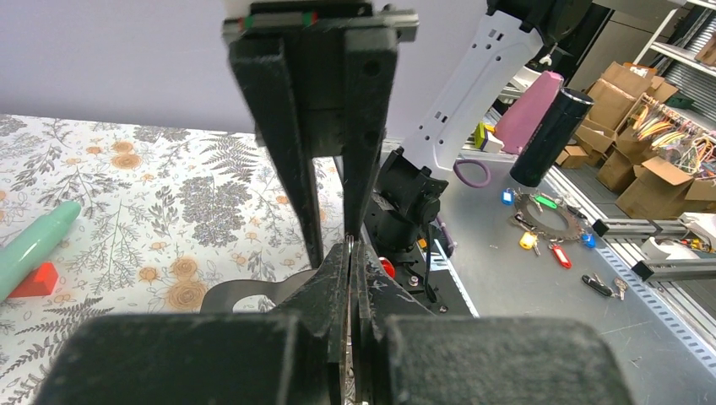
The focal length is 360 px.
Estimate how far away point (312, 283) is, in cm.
9.7
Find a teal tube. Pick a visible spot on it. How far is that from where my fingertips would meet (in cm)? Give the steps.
Where the fingertips would meet: pixel (354, 252), depth ≈ 14.9 cm
Teal tube: pixel (23, 255), depth ≈ 37.2 cm
Ahead = object depth - fingertip depth = 37.2 - 14.9 = 22.3 cm
Right of the fingertips ≈ -34.7 cm
Down from the fingertips ≈ 3.2 cm
Distance = √(ahead² + right² + down²) = √(22.3² + (-34.7)² + 3.2²) = 41.4 cm
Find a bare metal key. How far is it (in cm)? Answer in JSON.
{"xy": [622, 286], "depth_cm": 62.1}
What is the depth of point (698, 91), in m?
3.33
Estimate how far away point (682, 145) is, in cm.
252.6
